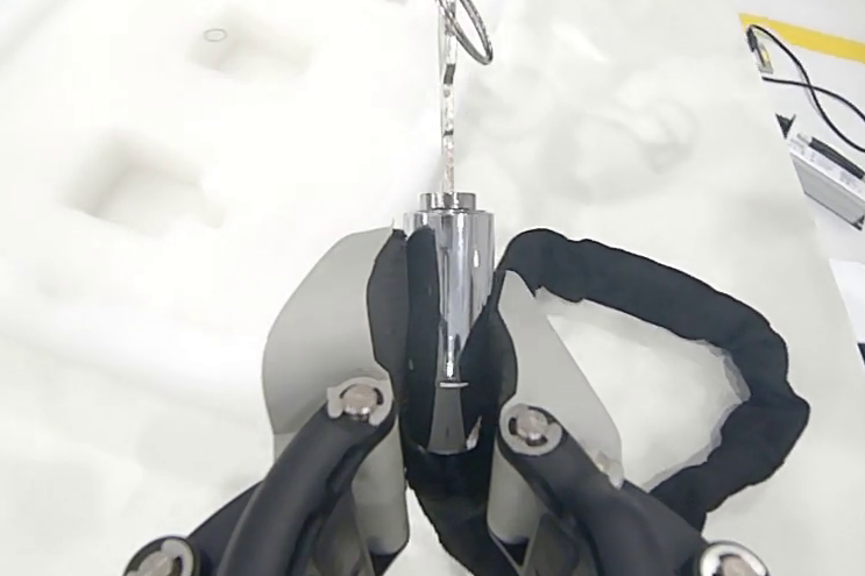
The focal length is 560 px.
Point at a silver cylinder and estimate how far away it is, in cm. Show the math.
Pixel: (459, 226)
Opposite edges: (449, 194), (449, 453)
Size in the image = 453 - 194 = 259 px
Real size ≈ 5.1 cm
Distance from the camera = focal length · real size / size in the image = 560 · 5.1 / 259 = 11.0 cm
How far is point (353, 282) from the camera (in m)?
0.096
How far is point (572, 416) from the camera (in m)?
0.089
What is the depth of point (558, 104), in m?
0.349
